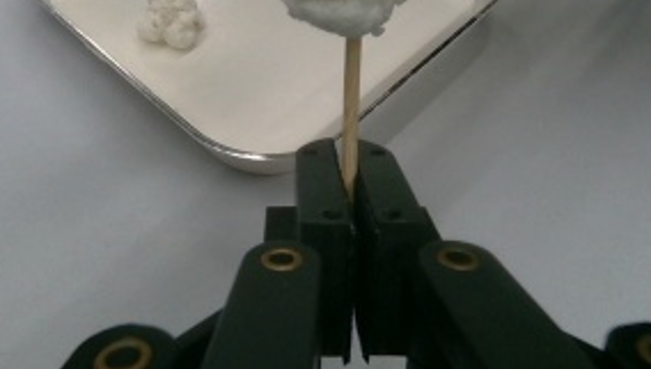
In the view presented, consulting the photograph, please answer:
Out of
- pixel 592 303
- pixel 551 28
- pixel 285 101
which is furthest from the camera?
pixel 551 28

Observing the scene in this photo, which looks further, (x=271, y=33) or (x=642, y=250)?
(x=271, y=33)

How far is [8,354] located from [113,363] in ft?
0.270

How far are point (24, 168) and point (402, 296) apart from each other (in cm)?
12.3

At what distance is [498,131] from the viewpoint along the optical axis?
17.2 cm

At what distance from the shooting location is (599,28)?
0.686 feet

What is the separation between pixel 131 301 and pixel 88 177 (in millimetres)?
42

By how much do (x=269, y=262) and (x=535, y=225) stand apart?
0.358 ft

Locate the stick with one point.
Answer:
(351, 95)

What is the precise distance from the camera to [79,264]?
0.425ft

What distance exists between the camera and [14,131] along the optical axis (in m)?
0.149

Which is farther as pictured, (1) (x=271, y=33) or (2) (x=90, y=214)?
(1) (x=271, y=33)

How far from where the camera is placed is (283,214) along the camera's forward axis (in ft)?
0.283

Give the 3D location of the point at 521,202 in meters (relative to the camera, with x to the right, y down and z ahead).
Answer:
(0.060, 0.005, 0.158)

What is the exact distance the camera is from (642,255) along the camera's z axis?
153mm

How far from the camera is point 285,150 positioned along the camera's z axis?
0.155 m

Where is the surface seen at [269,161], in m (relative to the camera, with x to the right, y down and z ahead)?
(-0.015, -0.006, 0.134)

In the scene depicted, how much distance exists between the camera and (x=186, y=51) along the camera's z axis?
0.173m
